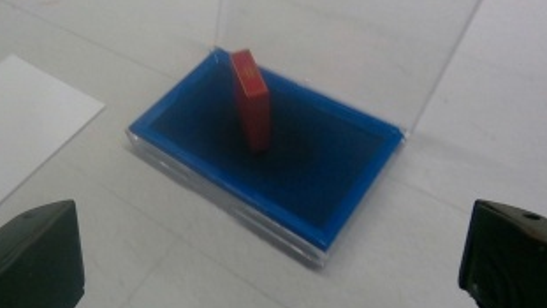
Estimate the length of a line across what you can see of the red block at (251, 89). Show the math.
Actual size ≈ 5.1 cm
Edge pixels: (243, 49), (263, 149)
Size in the image = √((263 - 243)² + (149 - 49)²) = 102 px
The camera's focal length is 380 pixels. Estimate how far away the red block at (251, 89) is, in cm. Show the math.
Distance from the camera = focal length × actual size / size in the image = 380 × 5.1 / 102 = 19.0 cm
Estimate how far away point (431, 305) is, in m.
0.173
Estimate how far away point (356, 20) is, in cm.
24.2
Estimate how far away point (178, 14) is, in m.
0.307
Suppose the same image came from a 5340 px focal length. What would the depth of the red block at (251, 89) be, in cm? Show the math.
Distance from the camera = focal length × actual size / size in the image = 5340 × 5.1 / 102 = 267.0 cm
